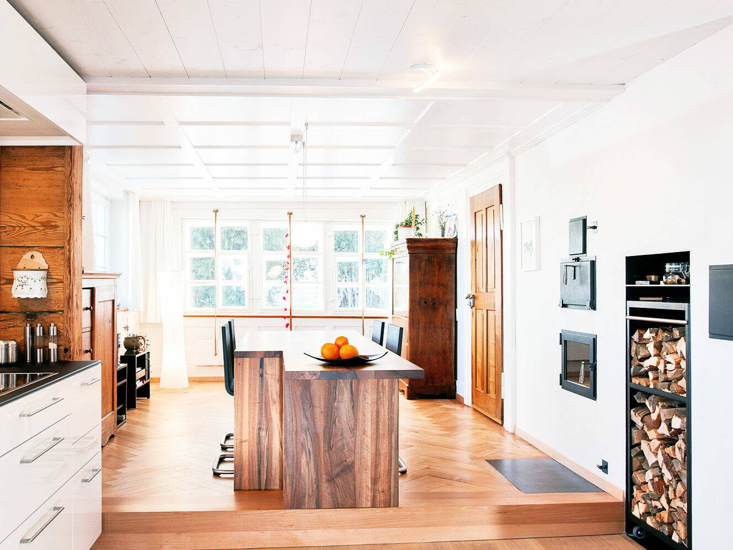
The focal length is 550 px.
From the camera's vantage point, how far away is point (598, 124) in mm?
3470

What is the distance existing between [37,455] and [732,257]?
2.86m

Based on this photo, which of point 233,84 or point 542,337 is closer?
point 233,84

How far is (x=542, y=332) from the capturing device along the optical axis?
4134 millimetres

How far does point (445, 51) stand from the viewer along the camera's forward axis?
9.03 feet

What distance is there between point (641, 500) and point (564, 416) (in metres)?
0.86

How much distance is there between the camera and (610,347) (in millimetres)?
3273

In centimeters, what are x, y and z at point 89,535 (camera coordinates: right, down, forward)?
(-131, 123, 244)

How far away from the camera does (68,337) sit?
2743mm

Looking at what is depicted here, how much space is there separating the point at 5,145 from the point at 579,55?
292 cm

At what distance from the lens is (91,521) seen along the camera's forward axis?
8.10ft

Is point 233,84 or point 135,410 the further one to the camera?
point 135,410

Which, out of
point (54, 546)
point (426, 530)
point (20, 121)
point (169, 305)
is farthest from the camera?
point (169, 305)

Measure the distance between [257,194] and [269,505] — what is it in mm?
4491

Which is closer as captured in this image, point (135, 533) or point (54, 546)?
point (54, 546)

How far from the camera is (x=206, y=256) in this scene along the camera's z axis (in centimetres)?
705

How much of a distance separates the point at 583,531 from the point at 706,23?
2.53m

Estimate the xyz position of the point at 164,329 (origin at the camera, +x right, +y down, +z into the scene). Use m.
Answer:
(-2.45, 0.66, 6.46)

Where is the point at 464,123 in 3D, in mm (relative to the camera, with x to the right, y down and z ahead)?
(644, -1016, 3827)

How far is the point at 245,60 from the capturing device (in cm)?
276

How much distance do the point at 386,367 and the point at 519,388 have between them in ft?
7.07

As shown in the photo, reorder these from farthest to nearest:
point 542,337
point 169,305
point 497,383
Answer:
point 169,305 → point 497,383 → point 542,337

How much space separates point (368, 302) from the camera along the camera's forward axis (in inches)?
291
